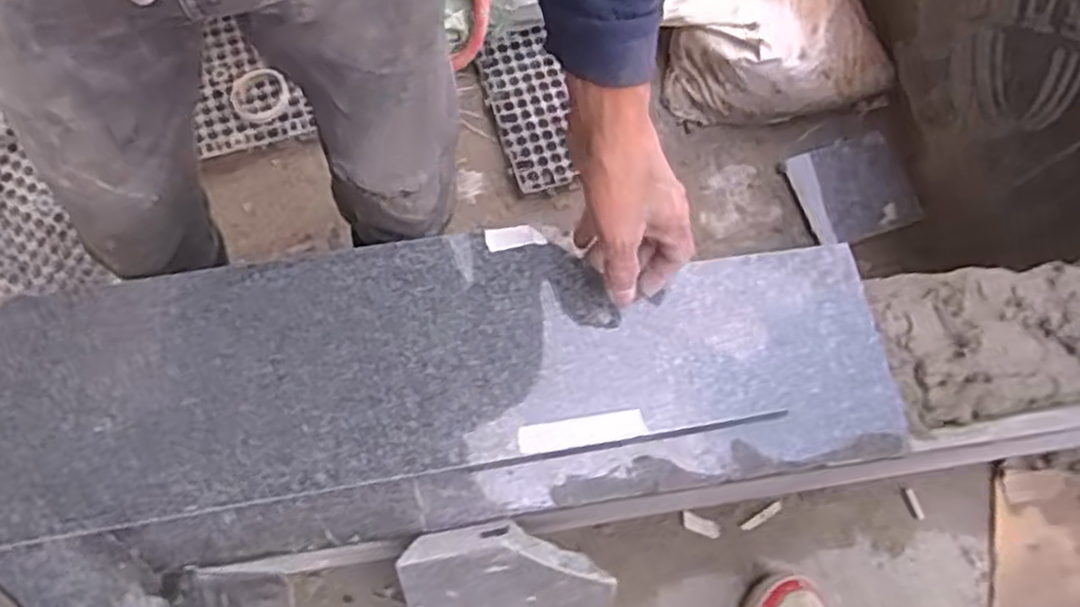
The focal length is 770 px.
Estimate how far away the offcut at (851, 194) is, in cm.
127.6
